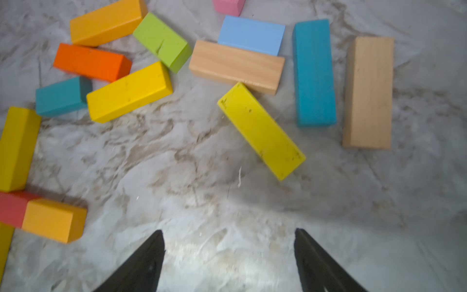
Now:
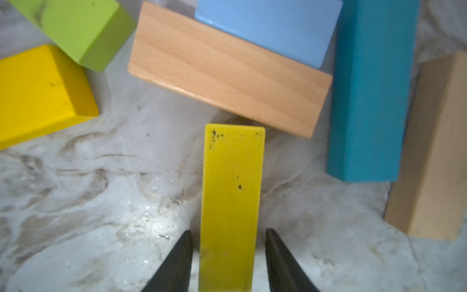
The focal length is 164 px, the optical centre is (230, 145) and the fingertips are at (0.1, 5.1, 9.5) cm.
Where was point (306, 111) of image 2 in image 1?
[272, 75]
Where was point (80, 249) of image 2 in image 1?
[155, 164]
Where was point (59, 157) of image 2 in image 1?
[153, 114]
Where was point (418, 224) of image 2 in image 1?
[357, 137]
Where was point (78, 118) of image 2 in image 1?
[166, 90]
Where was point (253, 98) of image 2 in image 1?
[245, 72]
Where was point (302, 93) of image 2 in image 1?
[269, 67]
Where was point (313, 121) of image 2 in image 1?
[276, 80]
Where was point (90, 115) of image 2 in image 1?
[170, 90]
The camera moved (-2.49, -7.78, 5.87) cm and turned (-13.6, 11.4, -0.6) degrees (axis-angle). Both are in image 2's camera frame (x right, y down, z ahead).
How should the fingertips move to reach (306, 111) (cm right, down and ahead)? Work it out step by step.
In image 1: (272, 75)
Lens distortion: small, but non-square pixels can throw off triangulation
Depth: about 7.7 cm
Right of the camera = (x - centre x) * depth / focal length = (306 - 230) * 7.7 / 164 = 3.6 cm
Down from the camera = (y - centre y) * depth / focal length = (111 - 145) * 7.7 / 164 = -1.6 cm
From the fingertips = (right, down, depth) - fingertips = (3.6, -1.6, 7.7) - (0.1, 5.1, 9.5) = (3.5, -6.7, -1.8) cm
If I closed now, would that point be between the fingertips? no
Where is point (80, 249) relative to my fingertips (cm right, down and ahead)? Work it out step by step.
In image 1: (155, 164)
Lens distortion: small
With the camera's turn undone = (155, 164) rotated by (13.6, -11.4, 0.6) degrees = (111, 124)
Disparity in y = 124 - 249 = -125 px
Pixels from centre = 124 - 145 = -21 px
Depth = (focal length * move down - pixels from centre * move ahead) / disparity = (164 * (-7.78) - (-21) * 5.87) / (-125) = (-1275.92 - (-123.27)) / (-125) = -1152.65 / (-125) = 9.2 cm
Right of the camera: about -8.4 cm
Down from the camera: about 5.5 cm
From the fingertips = (right, down, depth) - fingertips = (-8.4, 5.5, 9.2) - (0.1, 5.1, 9.5) = (-8.5, 0.4, -0.3) cm
If I closed now, would that point be between the fingertips? no
